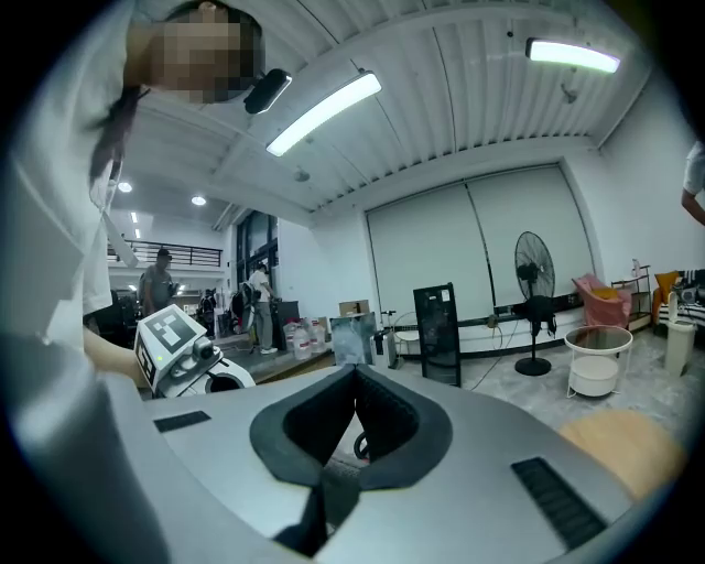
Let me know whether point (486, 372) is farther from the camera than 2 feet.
Yes
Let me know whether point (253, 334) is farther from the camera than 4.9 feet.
Yes
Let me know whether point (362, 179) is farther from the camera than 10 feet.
No
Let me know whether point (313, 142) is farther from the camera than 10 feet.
No
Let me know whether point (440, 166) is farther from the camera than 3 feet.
Yes
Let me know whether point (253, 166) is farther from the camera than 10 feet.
No
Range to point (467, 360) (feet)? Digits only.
6.1
